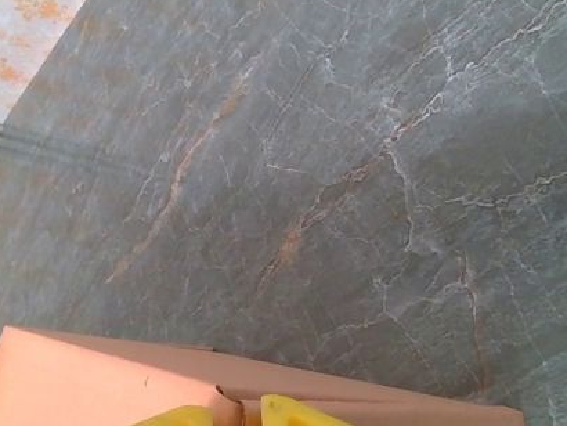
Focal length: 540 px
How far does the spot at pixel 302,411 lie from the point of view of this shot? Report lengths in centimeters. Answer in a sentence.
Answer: The spot at pixel 302,411 is at a depth of 8.4cm.
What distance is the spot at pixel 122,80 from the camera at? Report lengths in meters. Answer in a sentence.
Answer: The spot at pixel 122,80 lies at roughly 0.423m from the camera.
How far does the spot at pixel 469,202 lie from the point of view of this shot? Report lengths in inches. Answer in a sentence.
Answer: Relative to the camera, the spot at pixel 469,202 sits at a depth of 7.1in.
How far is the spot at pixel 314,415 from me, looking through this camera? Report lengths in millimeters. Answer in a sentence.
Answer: The depth of the spot at pixel 314,415 is 83mm.
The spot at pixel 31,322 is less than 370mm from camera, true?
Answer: no
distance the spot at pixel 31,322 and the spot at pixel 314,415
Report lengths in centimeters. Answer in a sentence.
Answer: The distance of the spot at pixel 31,322 from the spot at pixel 314,415 is about 46.6cm.
